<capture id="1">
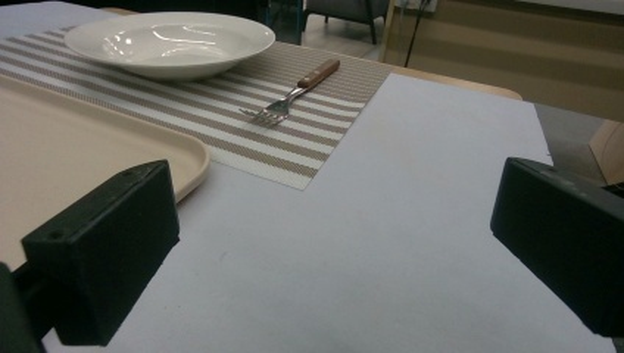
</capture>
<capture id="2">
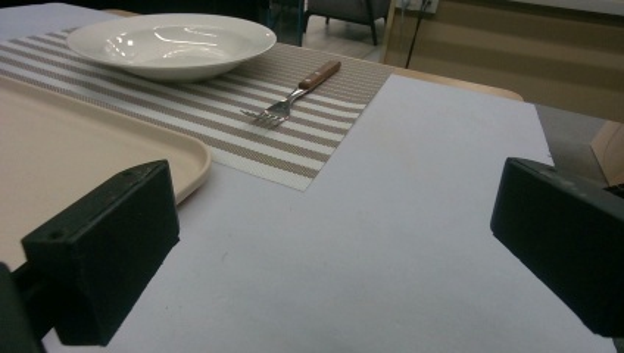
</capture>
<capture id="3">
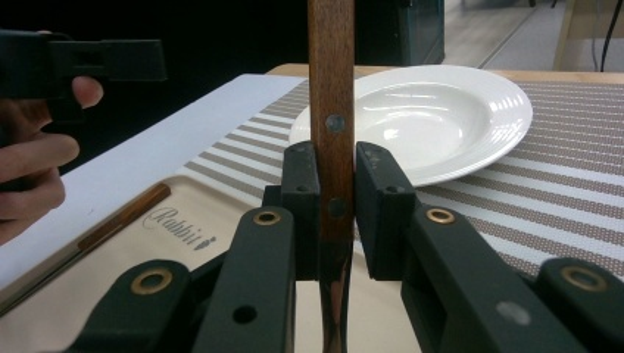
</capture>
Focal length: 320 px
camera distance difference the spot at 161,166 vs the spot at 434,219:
341 mm
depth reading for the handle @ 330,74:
94 mm
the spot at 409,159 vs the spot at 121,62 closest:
The spot at 121,62
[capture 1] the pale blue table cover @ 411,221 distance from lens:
194 mm
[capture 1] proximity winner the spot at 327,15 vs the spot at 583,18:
The spot at 583,18
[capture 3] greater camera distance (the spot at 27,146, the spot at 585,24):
The spot at 585,24
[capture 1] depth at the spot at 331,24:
3637 mm
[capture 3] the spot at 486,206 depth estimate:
234 mm
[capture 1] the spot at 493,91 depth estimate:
433 mm
